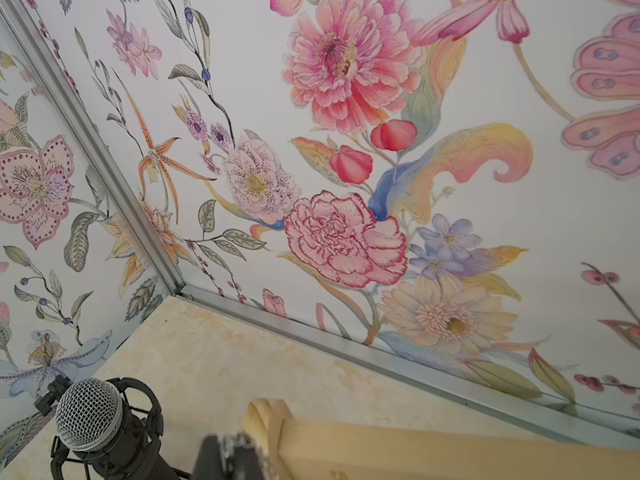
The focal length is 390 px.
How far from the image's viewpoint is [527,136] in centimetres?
30.2

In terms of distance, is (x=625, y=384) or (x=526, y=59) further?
(x=625, y=384)

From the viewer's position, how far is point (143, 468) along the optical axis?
0.933ft

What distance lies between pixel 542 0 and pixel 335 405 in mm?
393

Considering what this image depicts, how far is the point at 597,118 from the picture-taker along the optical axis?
28.0cm

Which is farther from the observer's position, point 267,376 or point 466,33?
point 267,376

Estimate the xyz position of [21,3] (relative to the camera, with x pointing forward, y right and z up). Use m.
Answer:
(0.493, -0.439, 0.330)

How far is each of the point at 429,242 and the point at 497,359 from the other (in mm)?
139

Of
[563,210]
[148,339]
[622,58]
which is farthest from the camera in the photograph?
[148,339]

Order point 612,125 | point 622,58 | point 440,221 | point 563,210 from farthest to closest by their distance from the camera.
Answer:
1. point 440,221
2. point 563,210
3. point 612,125
4. point 622,58

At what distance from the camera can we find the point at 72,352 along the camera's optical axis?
63.6cm

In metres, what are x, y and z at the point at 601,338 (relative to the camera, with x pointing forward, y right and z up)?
(0.370, 0.211, -0.072)

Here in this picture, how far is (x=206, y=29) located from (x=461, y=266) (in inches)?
12.58

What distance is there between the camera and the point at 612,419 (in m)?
0.416

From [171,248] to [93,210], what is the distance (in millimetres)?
159

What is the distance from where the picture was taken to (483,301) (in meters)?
0.407

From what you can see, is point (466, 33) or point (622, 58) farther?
point (466, 33)

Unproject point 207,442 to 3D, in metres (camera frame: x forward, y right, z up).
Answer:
(0.086, -0.026, -0.043)

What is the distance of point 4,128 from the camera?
1.679 ft

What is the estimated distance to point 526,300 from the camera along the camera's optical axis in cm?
38.2

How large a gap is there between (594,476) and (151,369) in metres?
0.607

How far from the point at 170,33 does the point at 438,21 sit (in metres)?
0.271

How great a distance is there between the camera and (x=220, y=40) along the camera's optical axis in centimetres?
37.0
